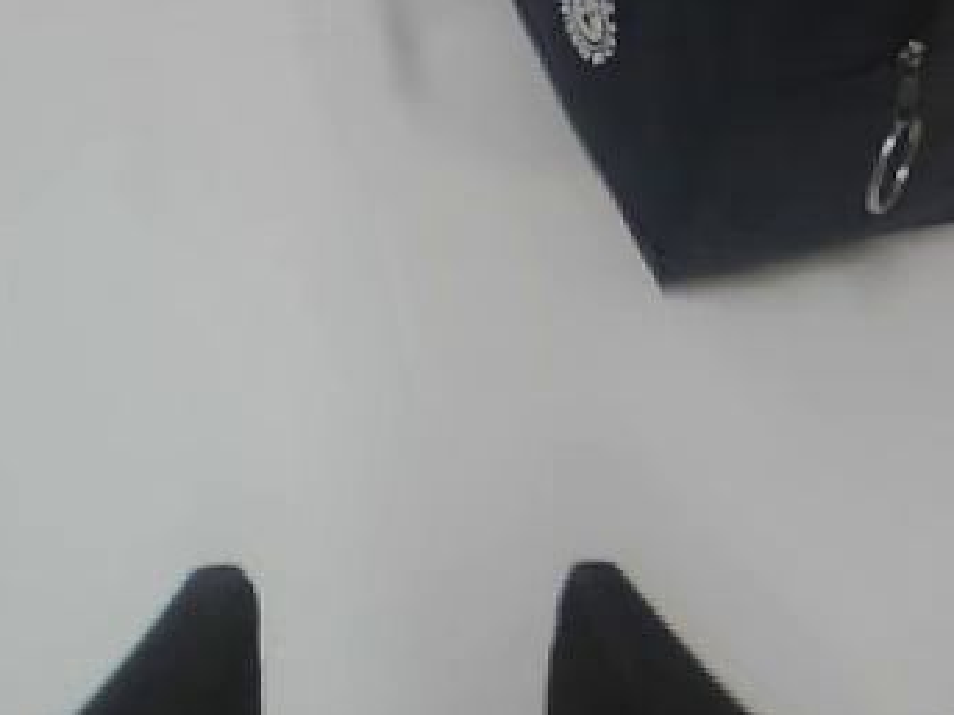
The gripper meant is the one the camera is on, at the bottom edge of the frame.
The small white round logo is positioned to the gripper's right.
Measured along the approach axis, the fingertips are short of the small white round logo by 31.1 cm.
Aiming the end effector at the small white round logo requires, in the camera image, a move up.
